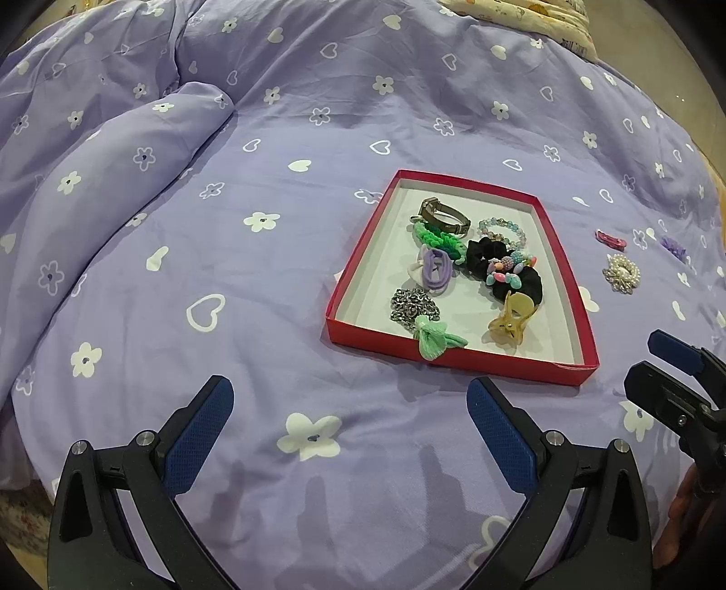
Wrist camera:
Input: please estimate depth for pixel (378, 250)
Output: 28.0 cm
Input: Is pixel (494, 118) nearer the camera than pixel (573, 277) is?
Output: nope
Input: So how far is pixel (207, 435) from pixel (408, 527)?
Output: 12.3 cm
